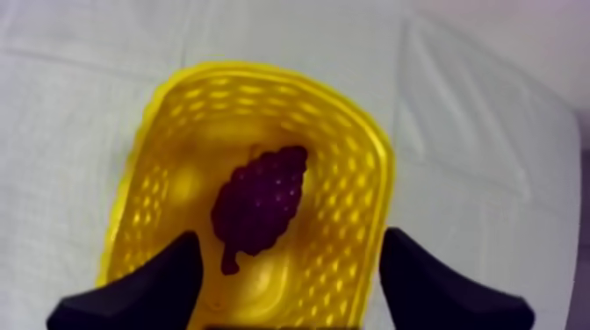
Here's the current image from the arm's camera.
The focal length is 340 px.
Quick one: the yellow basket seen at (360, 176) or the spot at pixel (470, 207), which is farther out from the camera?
the spot at pixel (470, 207)
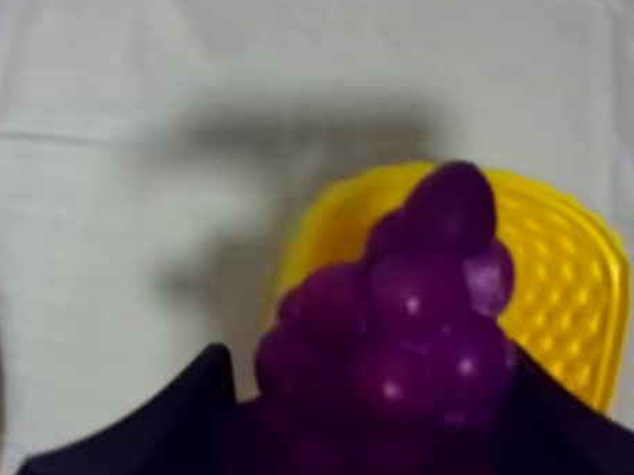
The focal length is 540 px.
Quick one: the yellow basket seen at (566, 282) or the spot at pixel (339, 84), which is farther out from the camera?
the spot at pixel (339, 84)
